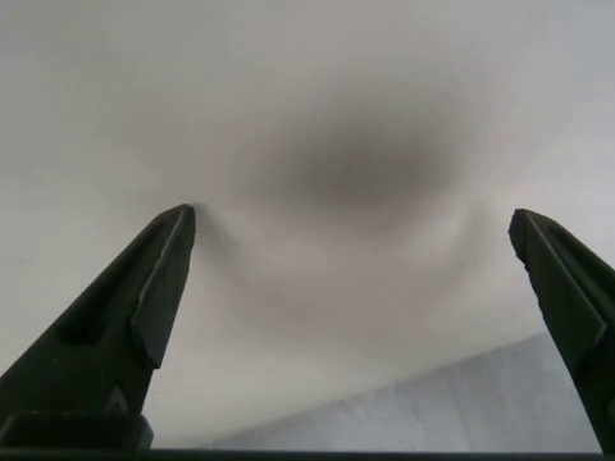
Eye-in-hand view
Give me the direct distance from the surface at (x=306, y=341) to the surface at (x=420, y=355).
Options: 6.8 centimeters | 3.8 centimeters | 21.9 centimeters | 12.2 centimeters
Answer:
12.2 centimeters
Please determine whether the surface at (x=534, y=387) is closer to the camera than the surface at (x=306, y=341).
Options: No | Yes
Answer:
No
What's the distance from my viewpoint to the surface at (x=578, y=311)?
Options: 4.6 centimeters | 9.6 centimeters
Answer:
9.6 centimeters
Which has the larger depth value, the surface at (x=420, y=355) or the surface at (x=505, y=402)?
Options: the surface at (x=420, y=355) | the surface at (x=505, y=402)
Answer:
the surface at (x=505, y=402)
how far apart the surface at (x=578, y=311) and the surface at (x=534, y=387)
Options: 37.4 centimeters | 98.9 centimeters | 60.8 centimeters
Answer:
60.8 centimeters
